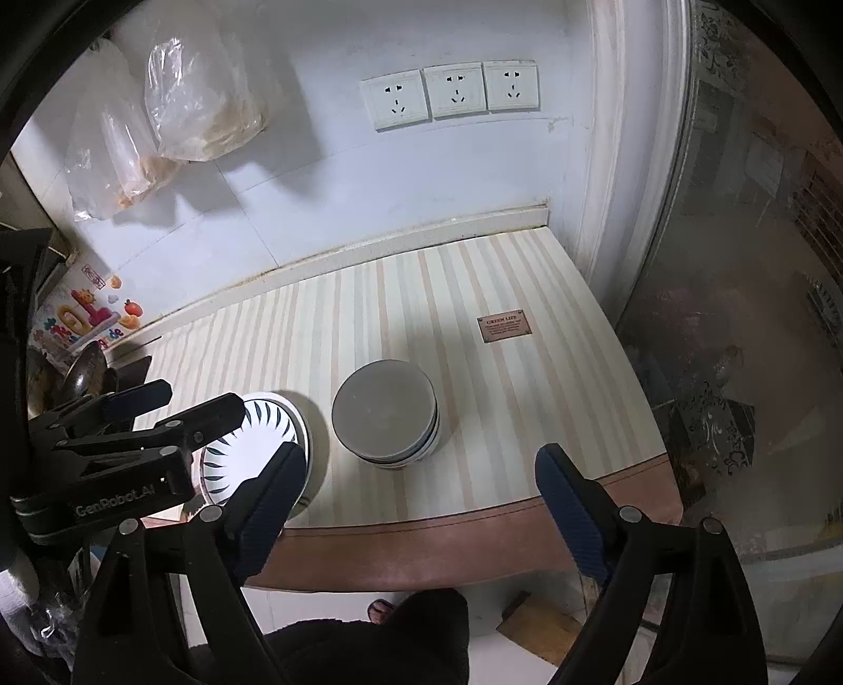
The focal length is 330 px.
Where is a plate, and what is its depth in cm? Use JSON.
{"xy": [235, 457], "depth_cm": 42.5}
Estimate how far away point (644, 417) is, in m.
0.364
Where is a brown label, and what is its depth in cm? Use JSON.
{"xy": [496, 326], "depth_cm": 48.5}
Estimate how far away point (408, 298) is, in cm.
54.7
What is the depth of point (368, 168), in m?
0.464
